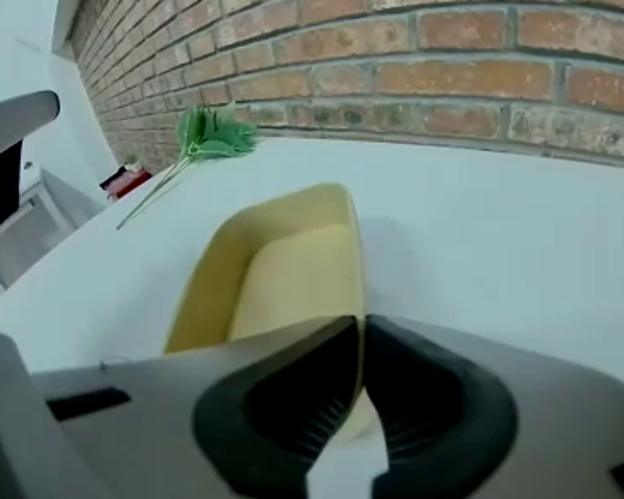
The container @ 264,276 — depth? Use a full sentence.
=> The estimated depth of the container @ 264,276 from the camera is 200 millimetres.
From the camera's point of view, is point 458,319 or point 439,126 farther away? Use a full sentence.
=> Between point 439,126 and point 458,319, the more distant from the lens is point 439,126.
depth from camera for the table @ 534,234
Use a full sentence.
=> The table @ 534,234 sits 171 millimetres from the camera.
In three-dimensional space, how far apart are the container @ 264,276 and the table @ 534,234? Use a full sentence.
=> The distance separating the container @ 264,276 and the table @ 534,234 is roughly 224 millimetres.
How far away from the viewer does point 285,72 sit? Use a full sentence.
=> The depth at point 285,72 is 379 millimetres.
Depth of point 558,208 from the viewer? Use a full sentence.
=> Point 558,208 sits 177 millimetres from the camera.
